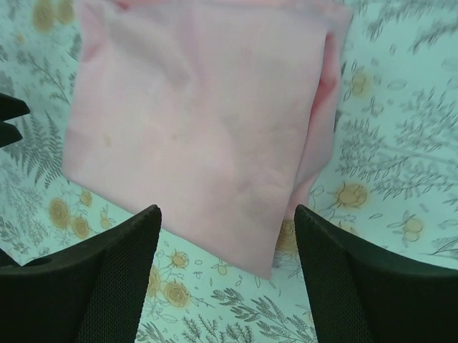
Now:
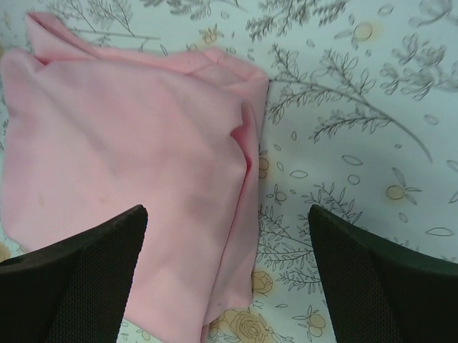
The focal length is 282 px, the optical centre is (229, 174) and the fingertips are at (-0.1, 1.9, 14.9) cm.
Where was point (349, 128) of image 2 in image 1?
[451, 35]
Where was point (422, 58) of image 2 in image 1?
out of view
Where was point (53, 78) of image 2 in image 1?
[138, 17]
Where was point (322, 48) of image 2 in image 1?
out of view
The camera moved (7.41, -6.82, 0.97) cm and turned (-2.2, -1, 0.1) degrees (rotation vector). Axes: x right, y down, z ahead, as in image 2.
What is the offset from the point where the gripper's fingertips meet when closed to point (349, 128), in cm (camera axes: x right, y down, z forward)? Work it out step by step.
Same point in image 1: (451, 35)
Lens distortion: small
Corrected for the turn = (451, 35) rotated by (2.2, 1, -0.1) degrees = (463, 19)
Parallax in x = 463 - 349 = 114 px
Pixels from centre = 463 - 229 = 234 px
Depth = (focal length × move right - pixels from centre × move ahead) / parallax = (282 × 7.41 - 234 × 0.97) / 114 = (2089.62 - 226.98) / 114 = 1862.64 / 114 = 16.3 cm
Right of the camera = (x - centre x) × depth / focal length = (349 - 229) × 16.3 / 282 = 6.9 cm
Down from the camera = (y - centre y) × depth / focal length = (128 - 174) × 16.3 / 282 = -2.7 cm
Offset = (right, down, depth) - fingertips = (6.9, -2.7, 16.3) - (-0.1, 1.9, 14.9) = (7.0, -4.6, 1.4) cm
Between the fingers? no
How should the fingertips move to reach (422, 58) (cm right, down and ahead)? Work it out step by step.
Same point in image 1: out of view, so can't triangulate
Depth ≈ 14.1 cm
Right of the camera ≈ 9.8 cm
Down from the camera ≈ -5.9 cm
Offset = (right, down, depth) - fingertips = (9.8, -5.9, 14.1) - (-0.1, 1.9, 14.9) = (9.9, -7.8, -0.8) cm
Between the fingers? no
